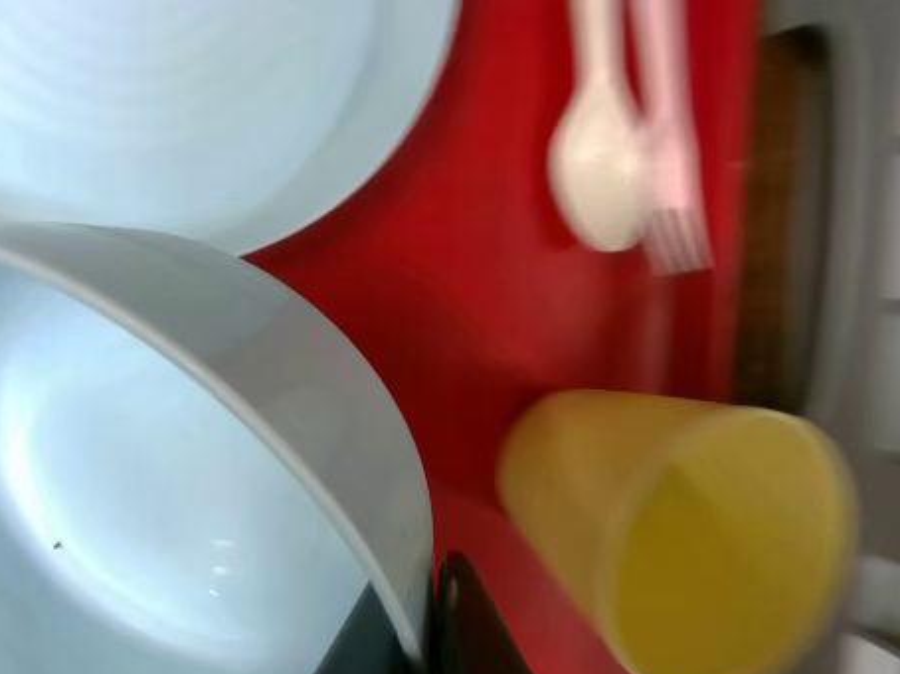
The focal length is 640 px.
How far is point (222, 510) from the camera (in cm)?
12.9
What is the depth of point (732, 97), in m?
0.225
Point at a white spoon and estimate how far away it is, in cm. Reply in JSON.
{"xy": [600, 186], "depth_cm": 21.6}
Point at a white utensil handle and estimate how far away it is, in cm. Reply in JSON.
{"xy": [596, 60], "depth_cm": 20.8}
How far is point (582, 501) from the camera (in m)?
0.164
